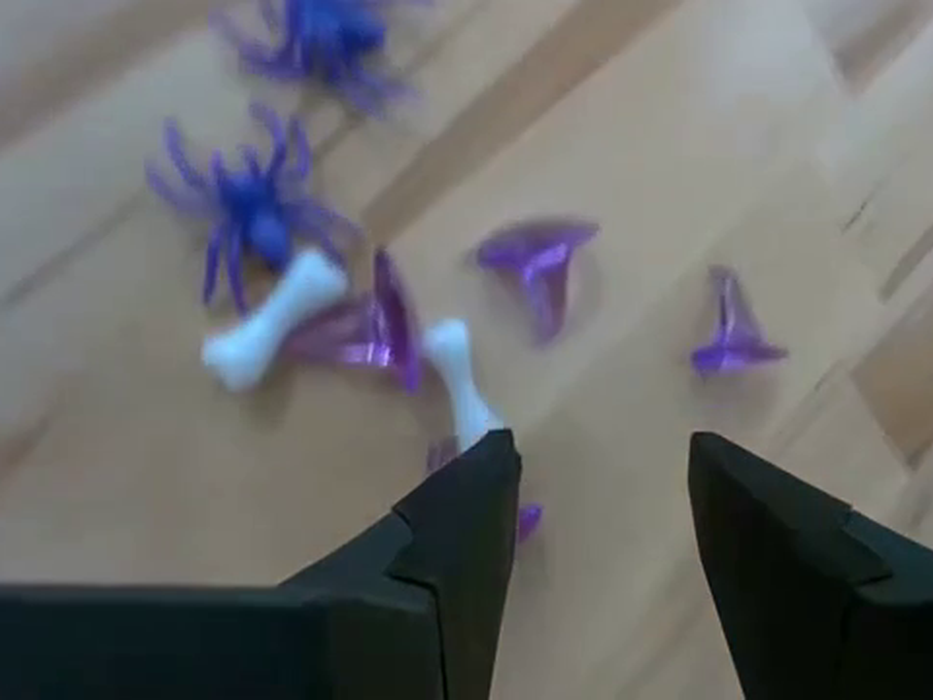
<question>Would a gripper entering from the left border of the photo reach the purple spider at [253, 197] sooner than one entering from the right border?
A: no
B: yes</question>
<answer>B</answer>
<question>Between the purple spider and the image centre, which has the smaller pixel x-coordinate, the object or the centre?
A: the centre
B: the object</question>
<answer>B</answer>
